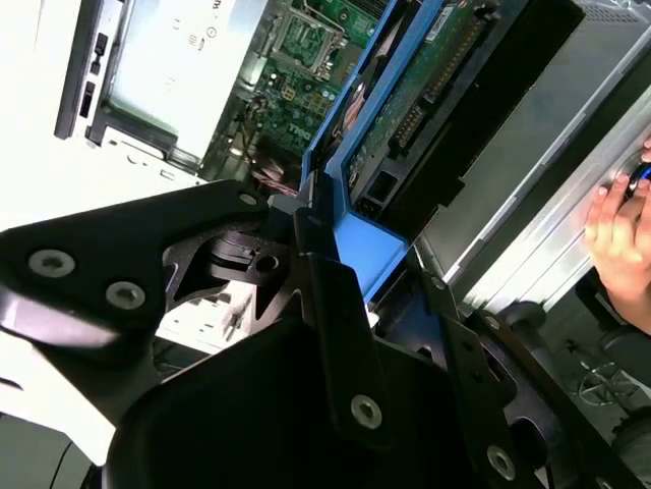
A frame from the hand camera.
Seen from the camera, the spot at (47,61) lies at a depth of 0.264 metres.
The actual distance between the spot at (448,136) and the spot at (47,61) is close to 0.280 metres.
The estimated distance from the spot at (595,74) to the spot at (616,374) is 1.839 metres.
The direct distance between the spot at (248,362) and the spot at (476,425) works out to 0.045 metres.
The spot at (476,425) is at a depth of 0.076 metres.
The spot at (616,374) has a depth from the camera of 1.687 metres.
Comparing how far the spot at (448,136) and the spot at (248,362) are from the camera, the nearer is the spot at (248,362).
